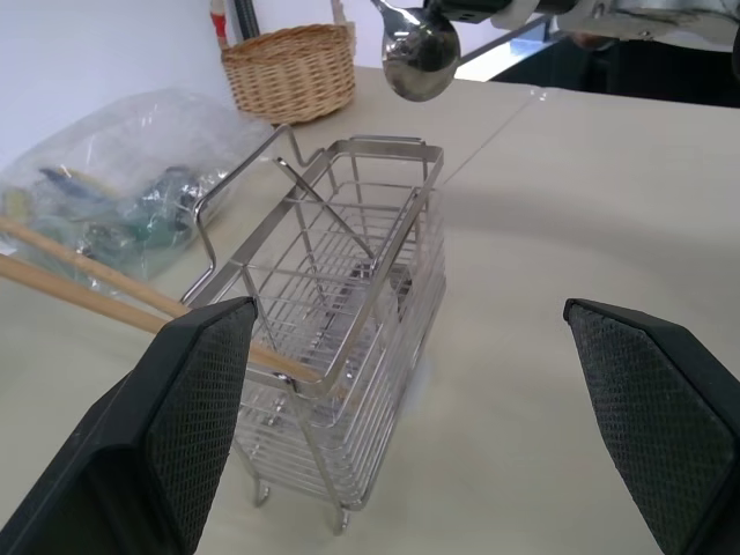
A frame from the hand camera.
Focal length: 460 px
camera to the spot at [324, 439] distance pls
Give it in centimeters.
20.4 centimetres
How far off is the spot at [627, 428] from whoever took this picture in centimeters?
8.0 centimetres
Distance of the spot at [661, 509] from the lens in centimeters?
7.0 centimetres
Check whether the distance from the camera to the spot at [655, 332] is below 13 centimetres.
Yes
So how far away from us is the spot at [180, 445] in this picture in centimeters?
6.5 centimetres
